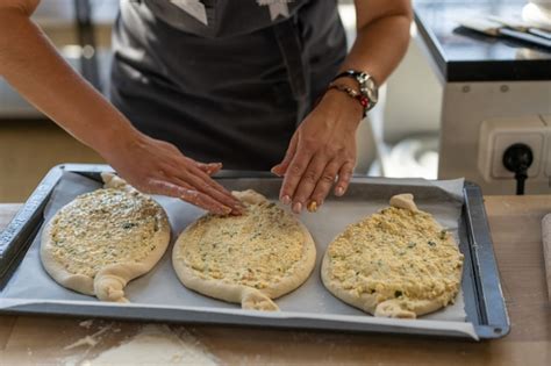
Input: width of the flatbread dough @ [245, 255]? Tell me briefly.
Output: I'd put it at 0.15m.
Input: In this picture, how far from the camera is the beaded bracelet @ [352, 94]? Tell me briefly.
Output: About 1.40m.
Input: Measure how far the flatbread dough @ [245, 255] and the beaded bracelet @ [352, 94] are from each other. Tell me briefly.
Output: ~0.25m
